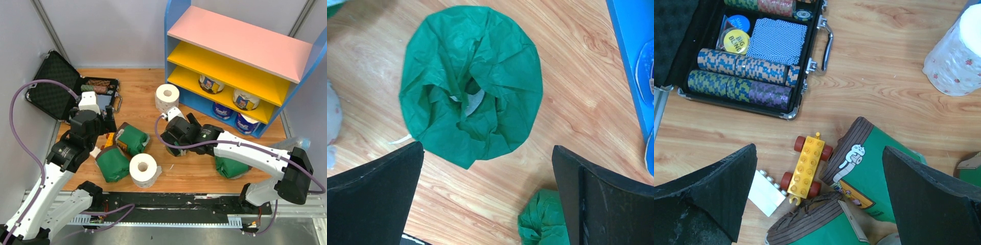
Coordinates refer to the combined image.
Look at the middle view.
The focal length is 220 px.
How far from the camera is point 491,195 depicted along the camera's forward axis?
313 mm

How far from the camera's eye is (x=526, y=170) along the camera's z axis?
318 millimetres

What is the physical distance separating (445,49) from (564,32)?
0.205 meters

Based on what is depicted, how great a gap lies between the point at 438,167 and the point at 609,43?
0.968 feet

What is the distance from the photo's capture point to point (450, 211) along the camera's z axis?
0.304m

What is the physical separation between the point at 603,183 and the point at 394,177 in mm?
94

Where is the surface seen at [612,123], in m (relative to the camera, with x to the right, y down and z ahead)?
(0.190, 0.001, 0.334)

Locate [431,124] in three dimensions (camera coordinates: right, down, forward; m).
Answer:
(-0.044, 0.002, 0.163)

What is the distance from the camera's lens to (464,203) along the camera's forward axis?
307 millimetres

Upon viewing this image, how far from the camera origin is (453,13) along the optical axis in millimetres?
146

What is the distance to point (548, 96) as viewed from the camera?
0.303 meters

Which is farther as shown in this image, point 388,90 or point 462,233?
point 462,233

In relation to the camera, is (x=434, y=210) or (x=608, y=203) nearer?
(x=608, y=203)

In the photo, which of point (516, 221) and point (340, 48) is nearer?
point (340, 48)

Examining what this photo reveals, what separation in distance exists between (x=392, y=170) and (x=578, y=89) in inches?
10.89

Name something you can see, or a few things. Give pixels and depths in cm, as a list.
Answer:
- upright green roll (470, 82): 16.7 cm

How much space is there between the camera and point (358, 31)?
24.1 centimetres

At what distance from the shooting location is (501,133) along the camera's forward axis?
0.176m
